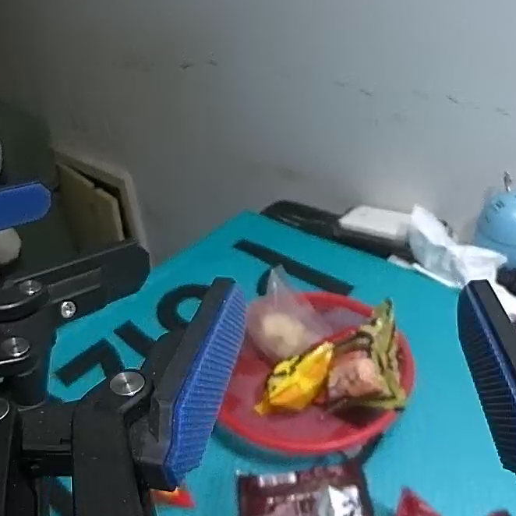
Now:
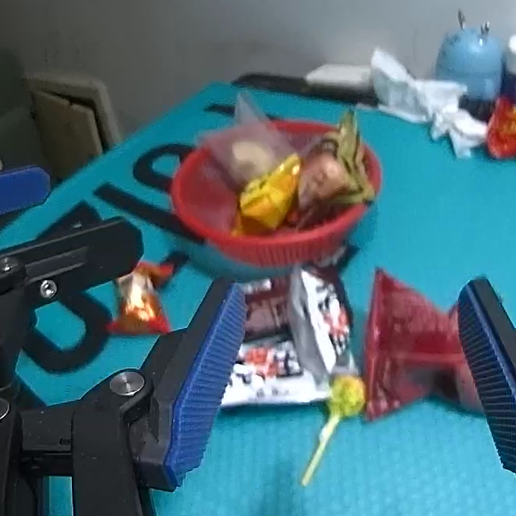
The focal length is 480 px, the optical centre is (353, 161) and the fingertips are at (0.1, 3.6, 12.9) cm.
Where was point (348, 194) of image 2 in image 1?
[380, 399]
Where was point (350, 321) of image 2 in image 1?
out of view
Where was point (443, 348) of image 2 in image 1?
out of view
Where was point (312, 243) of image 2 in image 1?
[340, 447]
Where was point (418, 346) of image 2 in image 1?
out of view
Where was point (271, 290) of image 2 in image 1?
[296, 484]
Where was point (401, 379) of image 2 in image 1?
out of view
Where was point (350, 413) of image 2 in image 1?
out of view
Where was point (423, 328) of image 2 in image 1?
out of view
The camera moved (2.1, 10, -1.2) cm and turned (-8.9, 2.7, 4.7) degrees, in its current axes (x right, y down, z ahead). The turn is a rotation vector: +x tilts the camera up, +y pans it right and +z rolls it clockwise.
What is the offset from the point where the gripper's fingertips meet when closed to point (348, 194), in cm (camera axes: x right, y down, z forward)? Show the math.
Match in image 1: (380, 399)
Lens distortion: too large to triangulate
Estimated depth: about 37.4 cm
Right of the camera = (x - centre x) * depth / focal length = (348 - 353) * 37.4 / 480 = -0.4 cm
Down from the camera = (y - centre y) * depth / focal length = (194 - 161) * 37.4 / 480 = 2.6 cm
From the fingertips = (right, down, depth) - fingertips = (-0.4, 2.6, 37.4) - (0.1, 3.6, 12.9) = (-0.5, -1.0, 24.5) cm
Between the fingers? no
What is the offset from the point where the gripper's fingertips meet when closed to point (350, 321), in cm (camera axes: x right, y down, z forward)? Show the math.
Match in image 1: out of view, so can't triangulate
Estimated depth: about 32.4 cm
Right of the camera: about -0.2 cm
Down from the camera: about 11.2 cm
From the fingertips = (right, down, depth) - fingertips = (-0.2, 11.2, 32.4) - (0.1, 3.6, 12.9) = (-0.3, 7.6, 19.5) cm
Between the fingers? no
